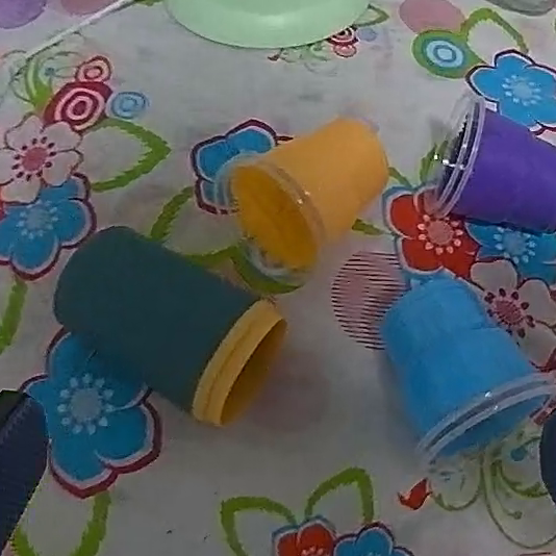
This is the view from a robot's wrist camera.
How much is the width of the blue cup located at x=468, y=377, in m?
0.058 m
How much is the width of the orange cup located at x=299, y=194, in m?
0.058 m
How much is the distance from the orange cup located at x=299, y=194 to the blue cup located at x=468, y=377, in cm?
12.0 cm
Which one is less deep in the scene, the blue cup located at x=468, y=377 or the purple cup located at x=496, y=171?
the blue cup
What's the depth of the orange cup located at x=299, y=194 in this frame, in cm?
31.5 cm
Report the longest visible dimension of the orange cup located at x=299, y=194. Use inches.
3.7 in
